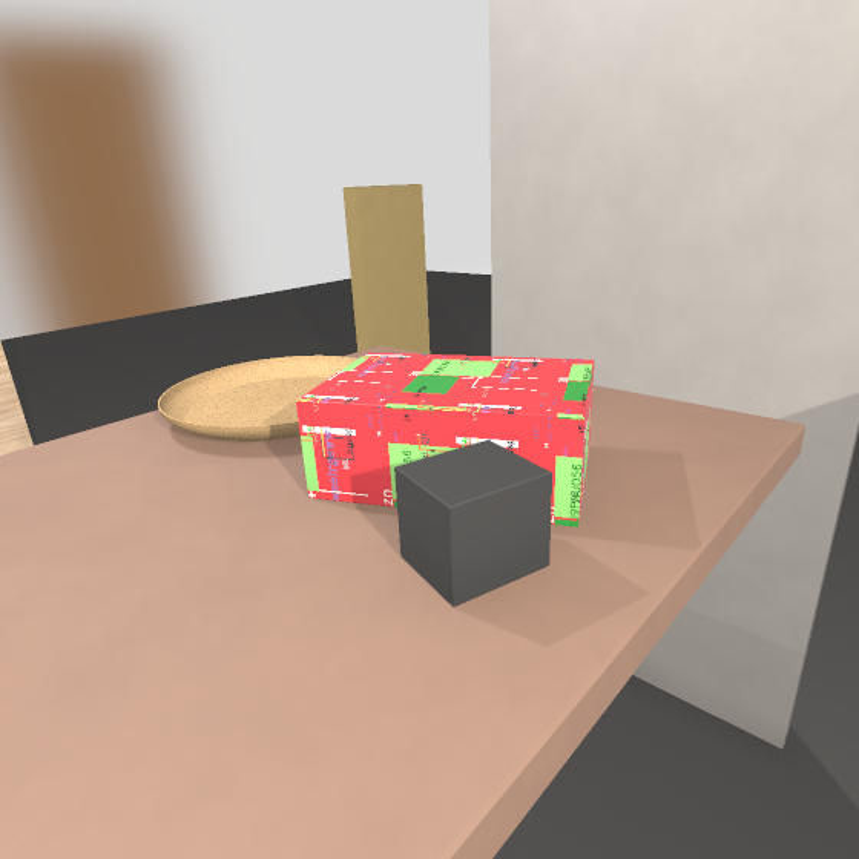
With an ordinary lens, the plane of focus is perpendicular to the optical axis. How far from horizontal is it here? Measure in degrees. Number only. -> 68
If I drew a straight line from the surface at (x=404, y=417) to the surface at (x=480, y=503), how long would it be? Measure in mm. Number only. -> 102
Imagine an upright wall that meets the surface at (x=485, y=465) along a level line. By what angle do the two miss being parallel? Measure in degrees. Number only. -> 90
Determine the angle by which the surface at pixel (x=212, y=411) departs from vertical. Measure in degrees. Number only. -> 90
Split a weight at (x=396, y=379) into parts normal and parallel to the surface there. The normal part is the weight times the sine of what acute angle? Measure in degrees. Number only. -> 90
